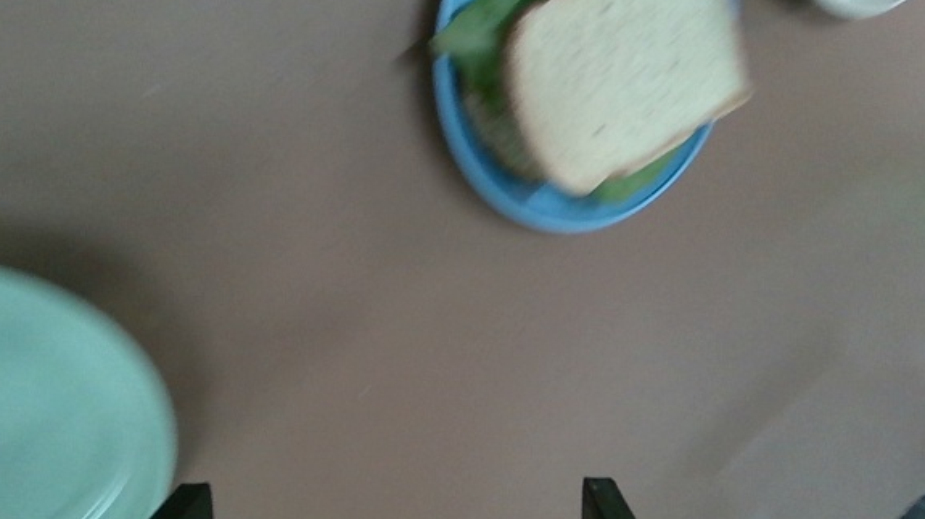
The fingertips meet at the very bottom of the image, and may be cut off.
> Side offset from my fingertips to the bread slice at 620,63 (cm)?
It comes to 10.0 centimetres right.
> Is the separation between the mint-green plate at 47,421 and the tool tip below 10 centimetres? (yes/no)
no
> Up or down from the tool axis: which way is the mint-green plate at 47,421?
It's down in the gripper's frame.
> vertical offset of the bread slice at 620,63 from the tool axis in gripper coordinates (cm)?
Shift 14.7 centimetres up.
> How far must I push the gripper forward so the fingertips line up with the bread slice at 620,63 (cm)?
16.0 centimetres or so.
